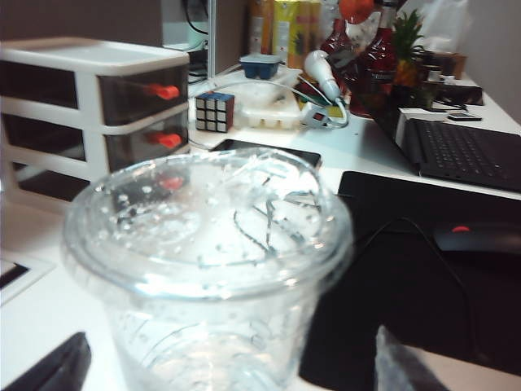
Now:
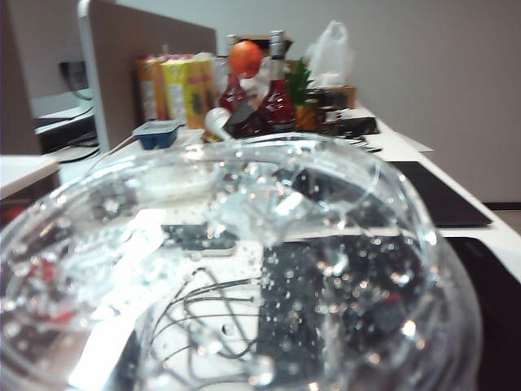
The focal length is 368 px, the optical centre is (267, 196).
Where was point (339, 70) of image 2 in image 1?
[452, 35]
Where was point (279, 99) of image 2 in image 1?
[383, 48]
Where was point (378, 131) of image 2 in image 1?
[482, 103]
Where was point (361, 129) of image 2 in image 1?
[463, 97]
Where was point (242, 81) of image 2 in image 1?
[348, 28]
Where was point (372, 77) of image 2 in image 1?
[487, 49]
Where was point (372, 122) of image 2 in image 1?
[477, 93]
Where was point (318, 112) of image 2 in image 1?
[421, 69]
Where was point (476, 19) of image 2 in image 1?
out of view
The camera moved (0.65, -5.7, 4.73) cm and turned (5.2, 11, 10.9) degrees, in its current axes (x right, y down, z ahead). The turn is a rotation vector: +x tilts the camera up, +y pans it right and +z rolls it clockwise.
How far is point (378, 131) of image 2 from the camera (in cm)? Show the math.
In image 1: (482, 103)
Lens distortion: small
Corrected for the turn = (482, 103) rotated by (-5.2, -11, -10.9) degrees = (377, 115)
Shift in y = 115 - 131 = -16 px
Pixels from centre = 115 - 196 = -81 px
Depth = (focal length * move down - pixels from centre * move ahead) / shift = (368 * (-5.7) - (-81) * 4.73) / (-16) = (-2097.6 - (-383.13)) / (-16) = -1714.47 / (-16) = 107.2 cm
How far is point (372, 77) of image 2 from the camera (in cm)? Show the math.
In image 1: (487, 49)
Lens distortion: small
Corrected for the turn = (487, 49) rotated by (-5.2, -11, -10.9) degrees = (371, 68)
Shift in y = 68 - 77 = -9 px, too small to triangulate
Depth by eye ≈ 169.8 cm
